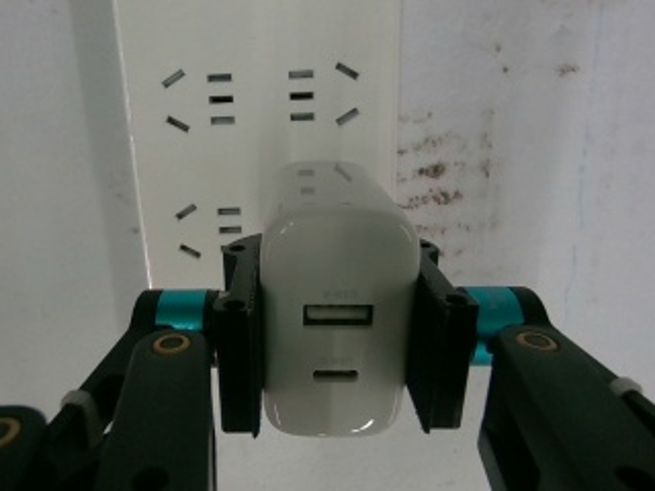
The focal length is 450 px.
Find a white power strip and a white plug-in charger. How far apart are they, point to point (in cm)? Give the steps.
White power strip: at (260, 76), depth ≈ 13.7 cm
White plug-in charger: at (338, 260), depth ≈ 8.3 cm
Difference in the image plane ≈ 5.7 cm
Depth difference = 13.7 - 8.3 = 5.4 cm
Total distance = √(difference in the image plane² + depth difference²) = √(5.7² + 5.4²) = 7.9 cm
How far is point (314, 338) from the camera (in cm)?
8.7
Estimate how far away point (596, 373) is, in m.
0.064
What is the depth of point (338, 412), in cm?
9.2
